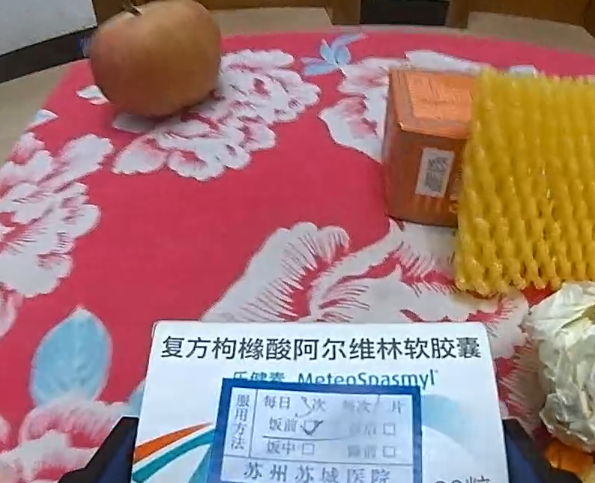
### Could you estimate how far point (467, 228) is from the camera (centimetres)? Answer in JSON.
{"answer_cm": 14.4}

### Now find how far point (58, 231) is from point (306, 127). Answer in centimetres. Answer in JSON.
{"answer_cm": 12.8}

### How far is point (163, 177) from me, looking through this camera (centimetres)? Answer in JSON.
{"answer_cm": 20.6}

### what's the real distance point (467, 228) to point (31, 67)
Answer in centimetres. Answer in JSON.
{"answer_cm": 197.7}

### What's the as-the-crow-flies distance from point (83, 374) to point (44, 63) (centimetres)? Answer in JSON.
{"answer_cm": 190.0}

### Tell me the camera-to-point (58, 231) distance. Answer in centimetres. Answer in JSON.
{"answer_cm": 18.7}

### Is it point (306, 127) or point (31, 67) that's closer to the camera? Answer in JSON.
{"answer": "point (306, 127)"}

